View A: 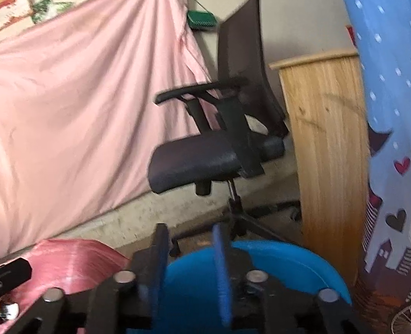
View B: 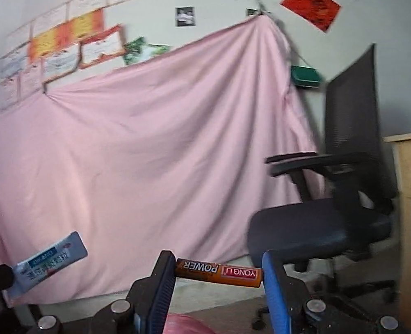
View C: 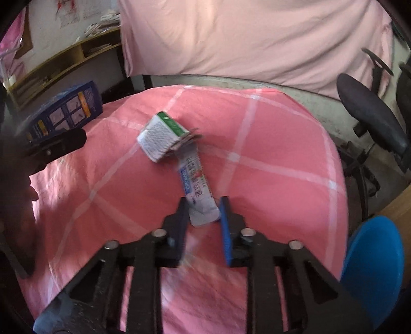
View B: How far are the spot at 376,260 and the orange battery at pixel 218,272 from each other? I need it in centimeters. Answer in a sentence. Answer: The segment joining the spot at 376,260 and the orange battery at pixel 218,272 has a length of 144.9cm.
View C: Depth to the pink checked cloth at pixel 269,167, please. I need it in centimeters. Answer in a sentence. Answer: The pink checked cloth at pixel 269,167 is at a depth of 12.7cm.
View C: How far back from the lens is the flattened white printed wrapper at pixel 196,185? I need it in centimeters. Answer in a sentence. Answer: The flattened white printed wrapper at pixel 196,185 appears at a camera distance of 12.2cm.
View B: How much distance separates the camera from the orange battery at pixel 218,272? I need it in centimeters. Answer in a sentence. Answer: Along the camera's viewing axis, the orange battery at pixel 218,272 is 10.7cm out.
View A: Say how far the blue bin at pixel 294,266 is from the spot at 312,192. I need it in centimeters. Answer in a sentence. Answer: The real-world distance between the blue bin at pixel 294,266 and the spot at 312,192 is approximately 40.9cm.
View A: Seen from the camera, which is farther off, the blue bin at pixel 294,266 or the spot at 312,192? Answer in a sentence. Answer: Seen from the camera, of the blue bin at pixel 294,266 and the spot at 312,192 the further one is the spot at 312,192.
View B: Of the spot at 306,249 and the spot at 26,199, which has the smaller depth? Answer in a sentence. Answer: Between the spot at 26,199 and the spot at 306,249, the nearer to the camera turns out to be the spot at 306,249.
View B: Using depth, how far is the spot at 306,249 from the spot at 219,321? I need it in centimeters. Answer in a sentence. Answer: The real-world distance between the spot at 306,249 and the spot at 219,321 is approximately 74.6cm.
